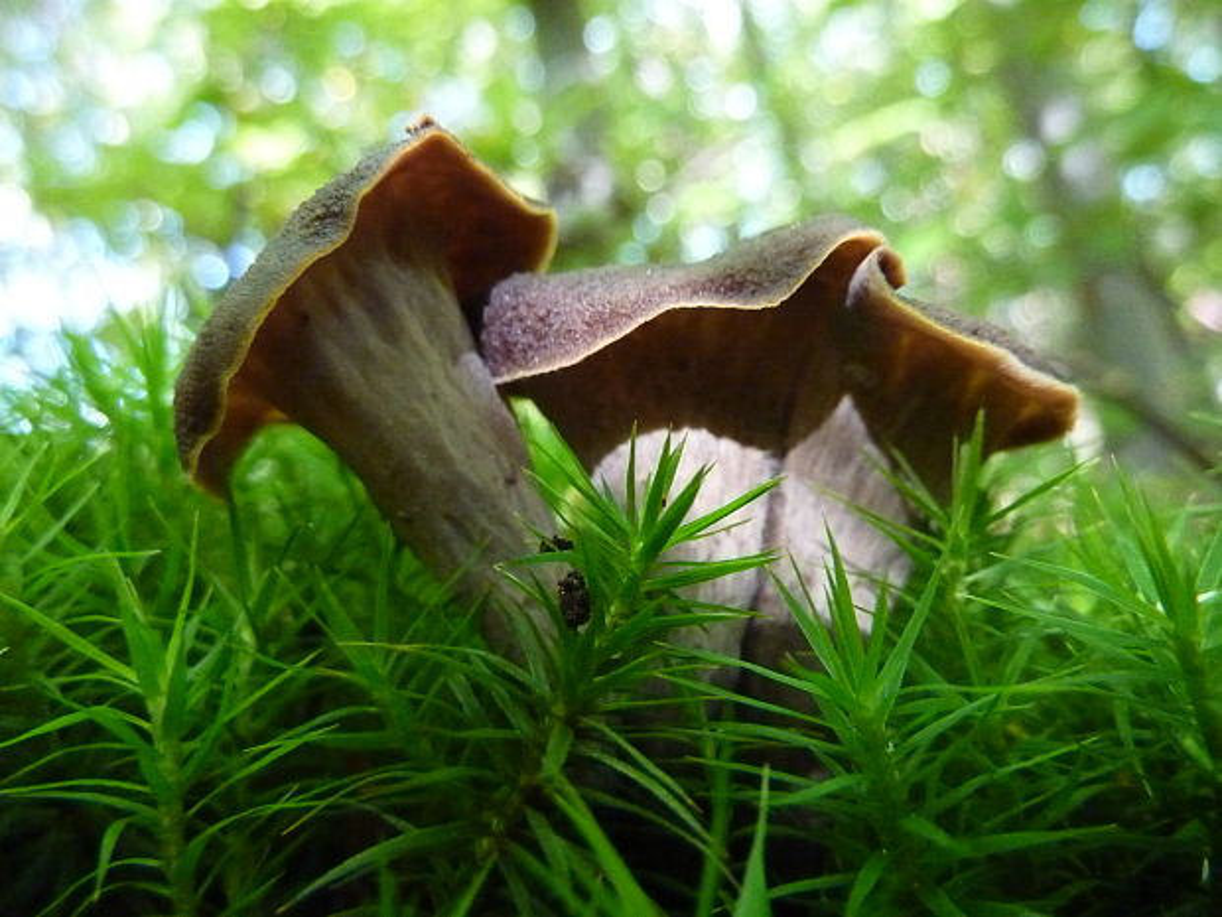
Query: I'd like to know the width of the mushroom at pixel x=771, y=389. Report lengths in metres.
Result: 0.060 metres.
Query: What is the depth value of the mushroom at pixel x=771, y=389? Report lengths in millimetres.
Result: 140 millimetres.
